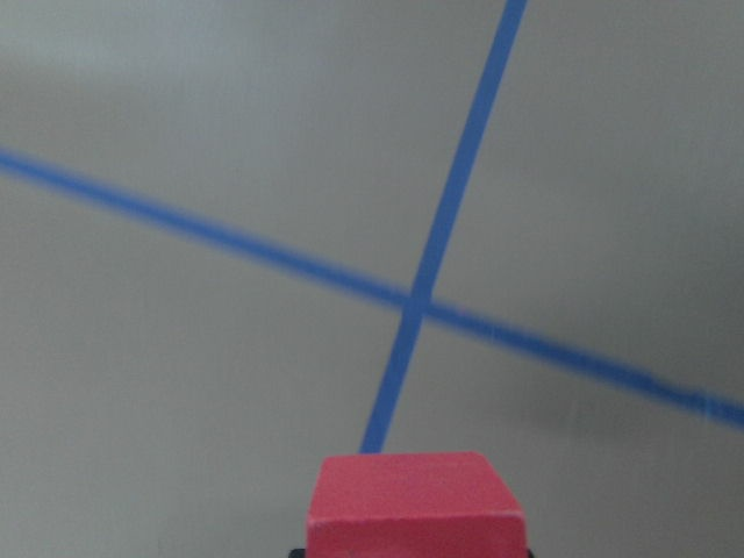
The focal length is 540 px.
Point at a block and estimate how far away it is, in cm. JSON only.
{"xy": [409, 505], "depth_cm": 12.8}
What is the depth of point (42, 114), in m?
0.295
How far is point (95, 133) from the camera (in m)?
0.291
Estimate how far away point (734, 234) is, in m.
0.255
